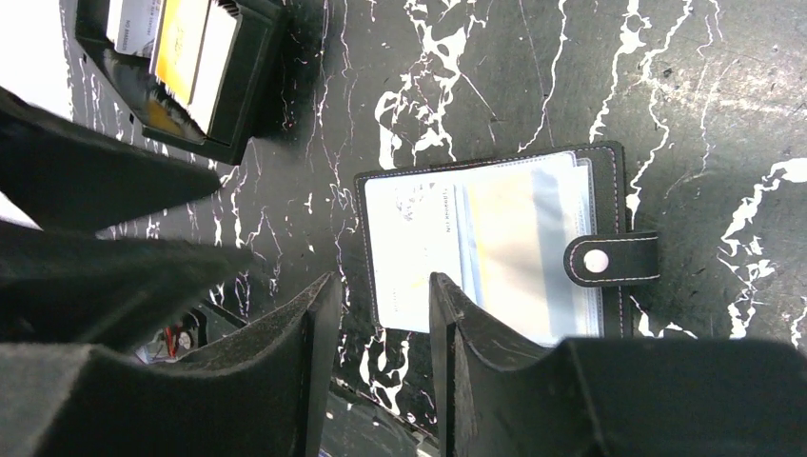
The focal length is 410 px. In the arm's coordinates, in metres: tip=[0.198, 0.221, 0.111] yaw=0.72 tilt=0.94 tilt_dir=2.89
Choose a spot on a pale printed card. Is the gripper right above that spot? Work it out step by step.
Pale printed card: pixel (411, 238)
Spot straight below the gripper: (490, 246)
Gap right in the picture ≈ -0.050 m
Gap up in the picture ≈ 0.000 m
Picture right, in the arm's axes = (cos(yaw), sin(yaw)) = (cos(0.72), sin(0.72)) = (0.752, 0.659)
Picture up, in the arm's axes = (-sin(yaw), cos(yaw)) = (-0.659, 0.752)
Move = gap right × picture right + gap up × picture up = -0.050 × (0.752, 0.659) + 0.000 × (-0.659, 0.752) = (-0.038, -0.033) m
New position = tip + move = (0.198, 0.221) + (-0.038, -0.033) = (0.160, 0.188) m
Distance to move = √((-0.038)² + (-0.033)²) = 0.050 m
Lined up (within 0.02 m)? 0.050 ≥ 0.02, so no
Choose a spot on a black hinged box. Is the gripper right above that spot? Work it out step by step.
Black hinged box: pixel (247, 87)
Spot straight below the gripper: (490, 246)
Gap right in the picture ≈ -0.167 m
Gap up in the picture ≈ 0.098 m
Picture right, in the arm's axes = (cos(yaw), sin(yaw)) = (cos(0.72), sin(0.72)) = (0.752, 0.659)
Picture up, in the arm's axes = (-sin(yaw), cos(yaw)) = (-0.659, 0.752)
Move = gap right × picture right + gap up × picture up = -0.167 × (0.752, 0.659) + 0.098 × (-0.659, 0.752) = (-0.190, -0.036) m
New position = tip + move = (0.198, 0.221) + (-0.190, -0.036) = (0.008, 0.185) m
Distance to move = √((-0.190)² + (-0.036)²) = 0.193 m
Lined up (within 0.02 m)? 0.193 ≥ 0.02, so no
